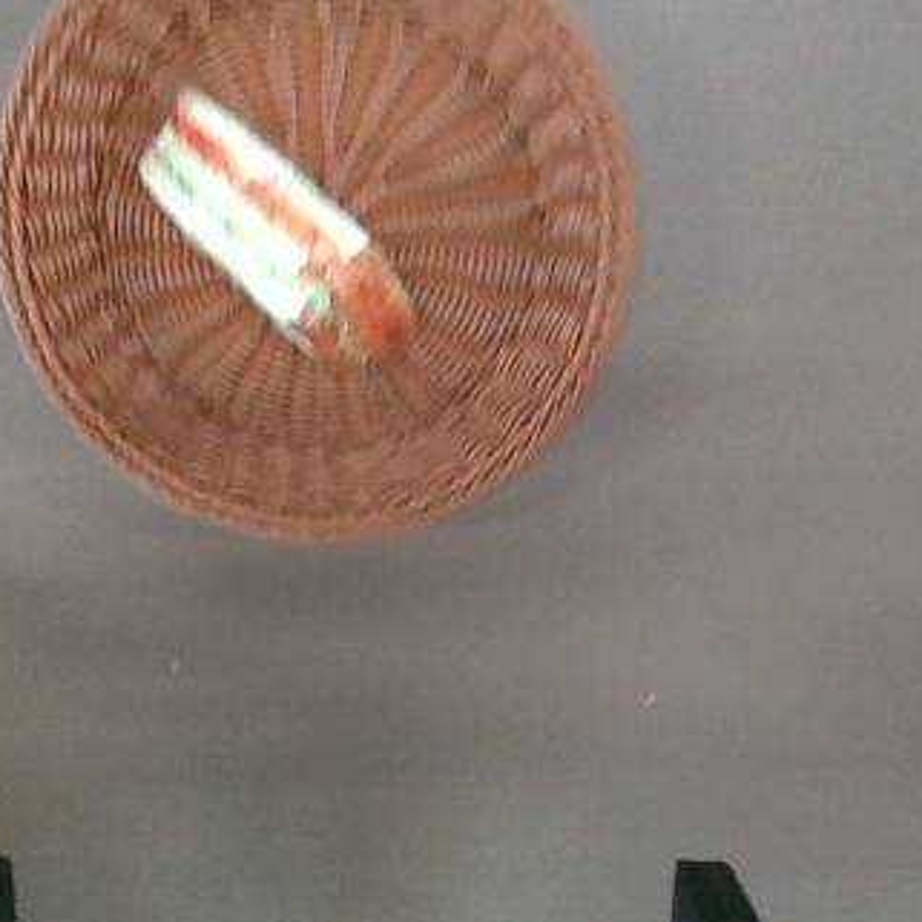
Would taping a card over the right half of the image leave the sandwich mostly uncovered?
yes
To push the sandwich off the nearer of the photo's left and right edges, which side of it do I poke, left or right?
right
